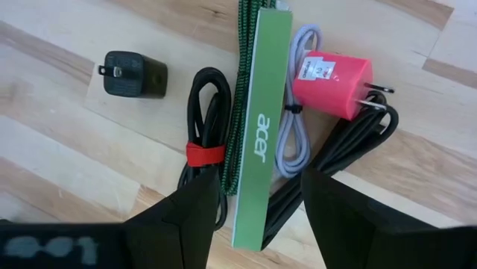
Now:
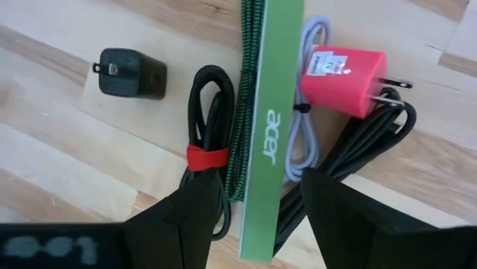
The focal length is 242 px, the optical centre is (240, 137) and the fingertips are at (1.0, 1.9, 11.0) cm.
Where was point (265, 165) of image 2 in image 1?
[256, 163]
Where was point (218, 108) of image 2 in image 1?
[215, 108]
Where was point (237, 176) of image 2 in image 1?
[233, 172]
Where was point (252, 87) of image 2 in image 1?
[247, 89]
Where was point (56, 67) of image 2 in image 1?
[62, 67]
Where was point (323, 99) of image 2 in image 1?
[313, 101]
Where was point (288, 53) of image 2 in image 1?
[277, 63]
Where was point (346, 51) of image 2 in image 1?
[335, 58]
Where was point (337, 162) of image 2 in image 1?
[327, 159]
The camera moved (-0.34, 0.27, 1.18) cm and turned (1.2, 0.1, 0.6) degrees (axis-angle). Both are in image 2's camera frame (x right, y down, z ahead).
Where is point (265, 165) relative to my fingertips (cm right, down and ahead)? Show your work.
Same point in image 1: (256, 163)
Lens distortion: small
With the camera's turn undone = (256, 163) rotated by (-1.2, -0.1, -0.6) degrees = (256, 168)
Disparity in x = 256 - 265 = -9 px, too small to triangulate
Depth by eye ≈ 10.4 cm
Right of the camera = (x - centre x) × depth / focal length = (265 - 240) × 10.4 / 242 = 1.1 cm
Down from the camera = (y - centre y) × depth / focal length = (165 - 137) × 10.4 / 242 = 1.2 cm
Offset = (right, down, depth) - fingertips = (1.1, 1.2, 10.4) - (1.0, 1.9, 11.0) = (0.1, -0.7, -0.6) cm
Is that point where the fingertips would close? yes
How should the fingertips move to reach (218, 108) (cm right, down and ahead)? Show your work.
Same point in image 1: (215, 108)
Lens distortion: small
With the camera's turn undone = (215, 108) rotated by (-1.2, -0.1, -0.6) degrees = (214, 113)
Disparity in y = 113 - 108 = 5 px, too small to triangulate
Depth by eye ≈ 17.0 cm
Right of the camera = (x - centre x) × depth / focal length = (218 - 240) × 17.0 / 242 = -1.5 cm
Down from the camera = (y - centre y) × depth / focal length = (108 - 137) × 17.0 / 242 = -2.0 cm
Offset = (right, down, depth) - fingertips = (-1.5, -2.0, 17.0) - (1.0, 1.9, 11.0) = (-2.5, -3.9, 6.0) cm
Is that point where the fingertips would close? no
